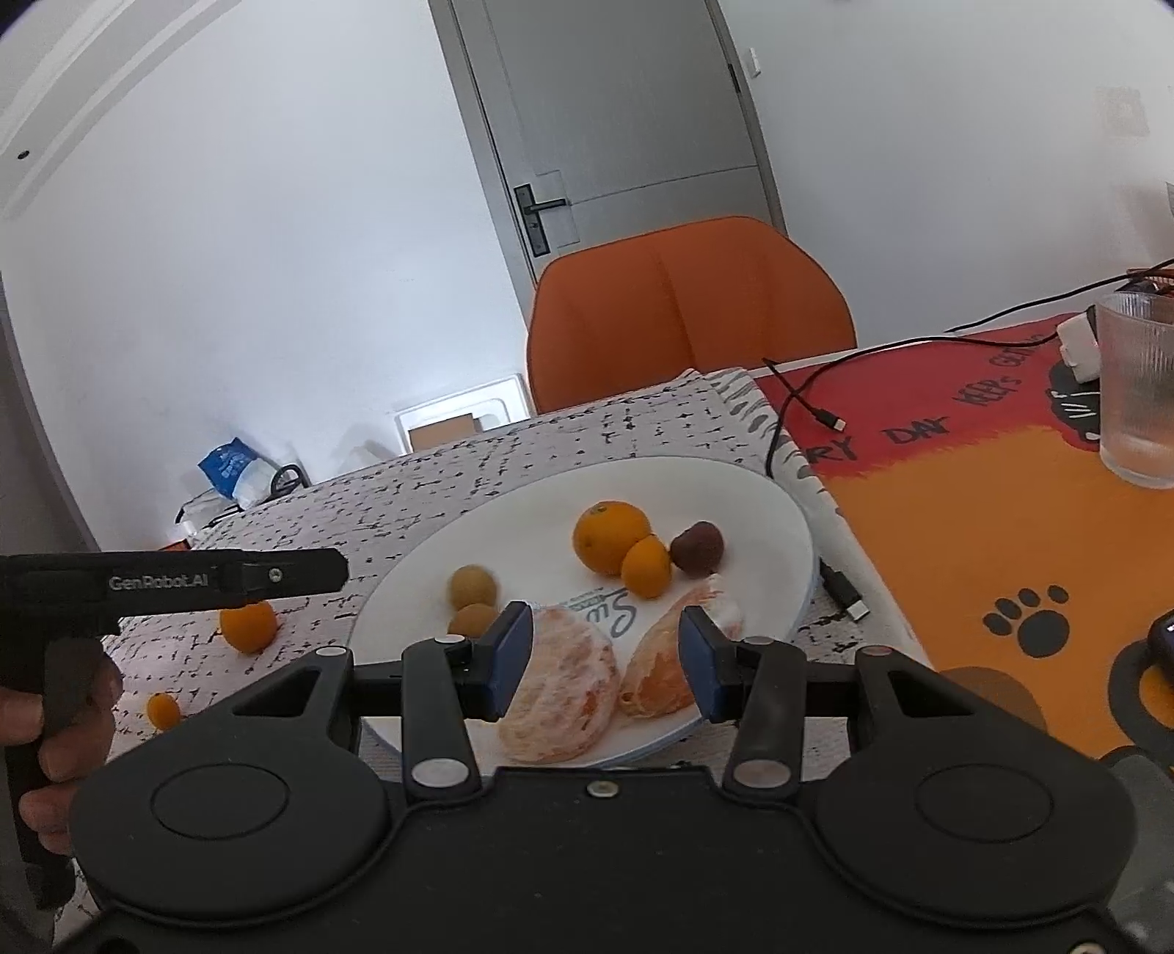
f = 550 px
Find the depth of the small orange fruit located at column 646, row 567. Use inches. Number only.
9.5
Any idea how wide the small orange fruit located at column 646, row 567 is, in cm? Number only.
2.4
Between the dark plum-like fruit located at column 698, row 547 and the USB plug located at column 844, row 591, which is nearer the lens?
USB plug
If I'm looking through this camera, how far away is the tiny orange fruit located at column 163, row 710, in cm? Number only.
23.3
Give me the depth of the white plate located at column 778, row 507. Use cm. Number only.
22.8
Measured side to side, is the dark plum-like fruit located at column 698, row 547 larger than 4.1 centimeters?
No
